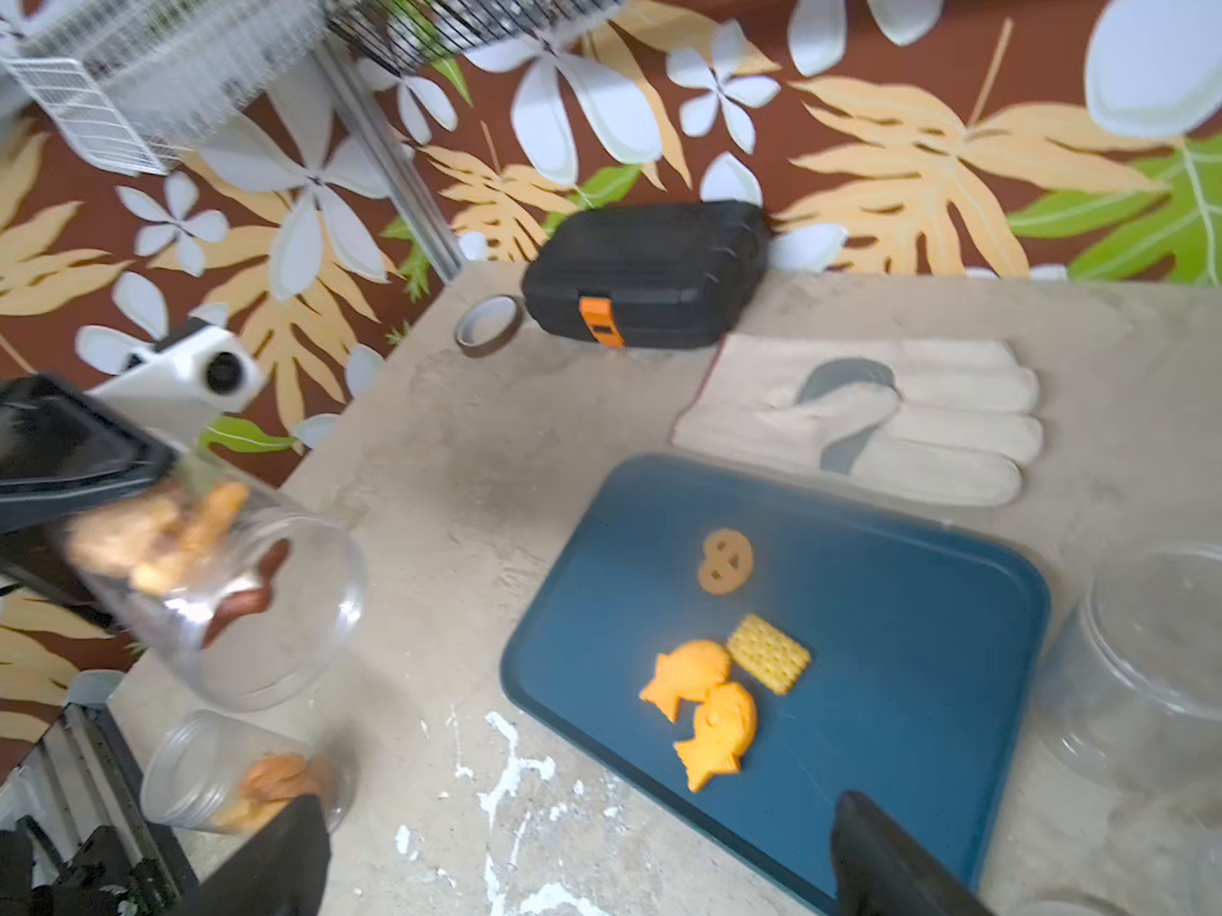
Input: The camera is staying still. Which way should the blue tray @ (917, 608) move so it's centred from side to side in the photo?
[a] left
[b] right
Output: a
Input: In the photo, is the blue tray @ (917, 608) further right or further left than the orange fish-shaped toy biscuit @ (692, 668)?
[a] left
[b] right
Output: b
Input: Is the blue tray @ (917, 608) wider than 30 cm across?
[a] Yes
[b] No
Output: b
